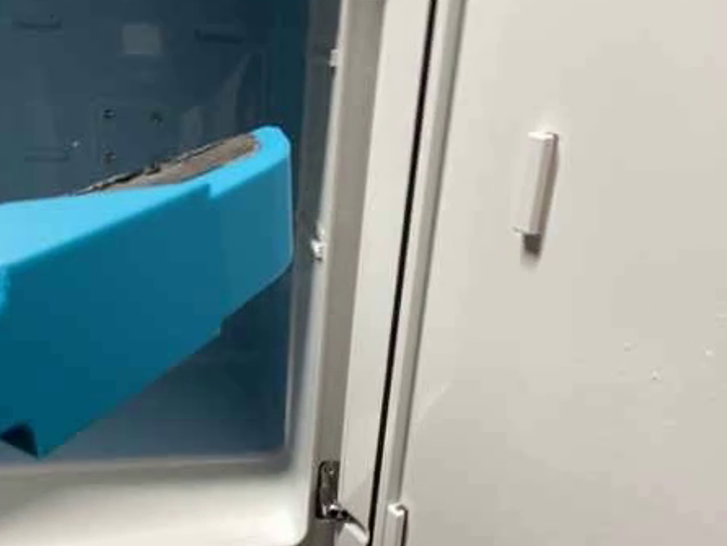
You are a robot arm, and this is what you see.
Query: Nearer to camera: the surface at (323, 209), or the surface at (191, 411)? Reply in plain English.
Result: That would be the surface at (323, 209).
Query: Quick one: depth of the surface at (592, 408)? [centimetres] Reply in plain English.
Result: Estimated at 23.9 centimetres.
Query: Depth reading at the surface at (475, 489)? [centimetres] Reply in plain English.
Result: Roughly 28.8 centimetres.
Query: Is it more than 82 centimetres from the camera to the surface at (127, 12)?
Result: no
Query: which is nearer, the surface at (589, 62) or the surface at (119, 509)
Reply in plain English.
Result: Closer: the surface at (589, 62)
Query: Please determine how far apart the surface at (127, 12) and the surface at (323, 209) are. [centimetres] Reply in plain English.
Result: About 23.1 centimetres, straight-line.
